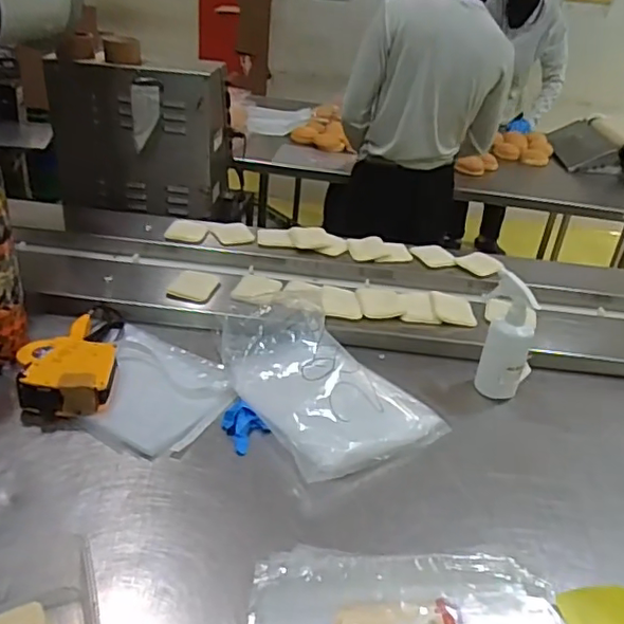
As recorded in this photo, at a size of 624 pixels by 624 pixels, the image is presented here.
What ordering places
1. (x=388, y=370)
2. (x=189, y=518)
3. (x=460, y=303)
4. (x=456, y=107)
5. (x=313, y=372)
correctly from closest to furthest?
1. (x=189, y=518)
2. (x=313, y=372)
3. (x=388, y=370)
4. (x=460, y=303)
5. (x=456, y=107)

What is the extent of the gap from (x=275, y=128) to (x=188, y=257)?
3.725ft

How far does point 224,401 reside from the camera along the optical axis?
0.947 metres

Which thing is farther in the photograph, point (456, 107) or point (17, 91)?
point (17, 91)

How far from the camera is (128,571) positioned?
690 millimetres

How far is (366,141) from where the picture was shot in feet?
5.745

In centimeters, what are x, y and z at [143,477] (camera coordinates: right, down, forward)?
(-22.8, 22.4, 81.4)

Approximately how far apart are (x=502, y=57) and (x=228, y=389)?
122.5 centimetres

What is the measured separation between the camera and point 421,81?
1.600 metres

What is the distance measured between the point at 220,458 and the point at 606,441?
629 mm

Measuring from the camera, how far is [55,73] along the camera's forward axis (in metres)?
1.352

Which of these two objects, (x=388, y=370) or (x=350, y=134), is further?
(x=350, y=134)

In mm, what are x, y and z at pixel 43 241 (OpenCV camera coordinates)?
(-585, -153, 1314)

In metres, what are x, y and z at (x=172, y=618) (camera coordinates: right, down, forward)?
(-0.150, 0.330, 0.650)

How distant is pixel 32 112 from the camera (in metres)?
2.317

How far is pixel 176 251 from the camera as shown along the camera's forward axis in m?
1.390

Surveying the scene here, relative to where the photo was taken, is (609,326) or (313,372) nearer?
(313,372)

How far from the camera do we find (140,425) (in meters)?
0.887

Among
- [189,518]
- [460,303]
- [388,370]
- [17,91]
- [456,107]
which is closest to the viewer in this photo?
[189,518]

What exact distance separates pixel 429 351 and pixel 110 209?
900mm

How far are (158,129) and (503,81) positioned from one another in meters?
0.973

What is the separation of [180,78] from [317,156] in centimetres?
90.6

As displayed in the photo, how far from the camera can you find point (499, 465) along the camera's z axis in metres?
0.914
